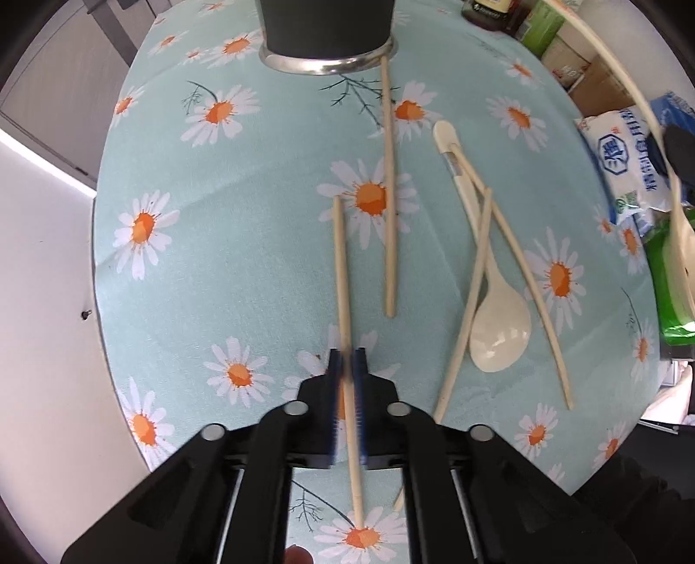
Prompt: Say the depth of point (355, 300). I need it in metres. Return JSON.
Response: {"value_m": 0.134}

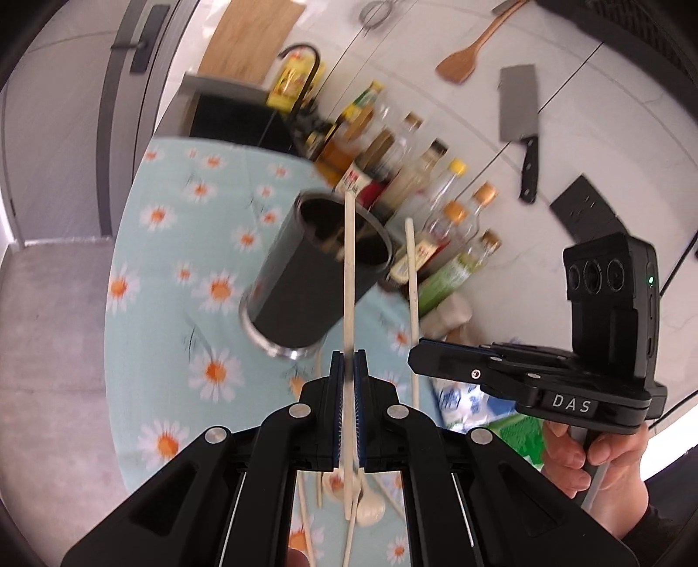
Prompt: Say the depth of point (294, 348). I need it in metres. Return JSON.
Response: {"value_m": 0.312}

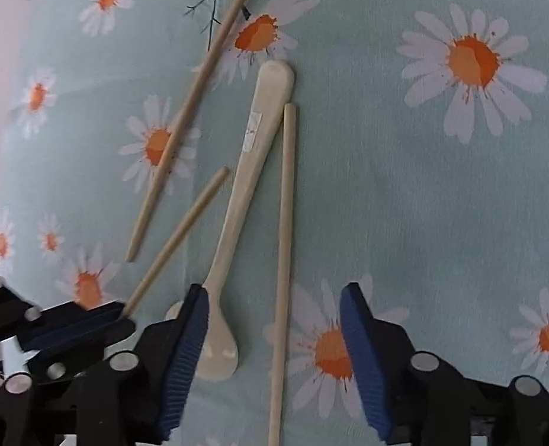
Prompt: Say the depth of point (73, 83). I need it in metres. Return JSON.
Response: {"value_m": 0.214}

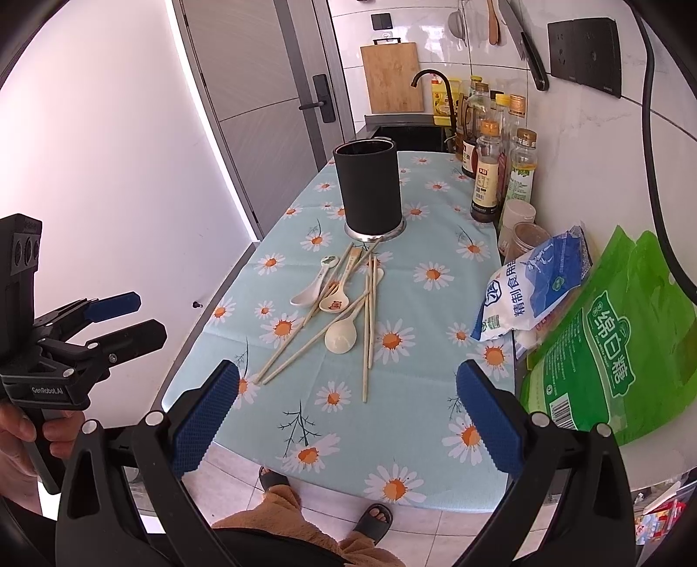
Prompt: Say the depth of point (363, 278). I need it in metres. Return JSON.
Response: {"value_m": 0.424}

